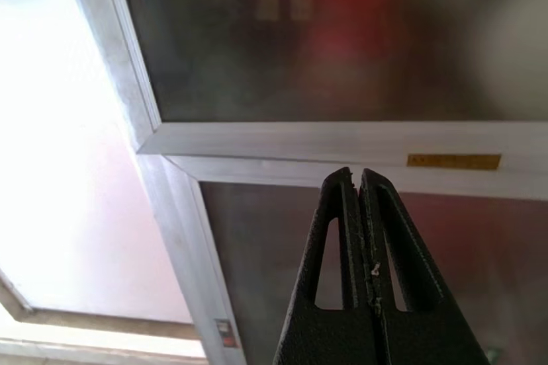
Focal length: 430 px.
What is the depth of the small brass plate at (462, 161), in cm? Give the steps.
Physical size ≈ 8.8 cm
Edges: (407, 161), (500, 162)
Apparent size = sqrt((500 - 407)^2 + (162 - 161)^2) = 93 px
Depth = focal length * physical size / apparent size = 430 * 8.8 / 93 = 40.7 cm
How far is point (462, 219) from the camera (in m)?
0.476
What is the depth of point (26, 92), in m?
0.687
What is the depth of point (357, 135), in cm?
41.9
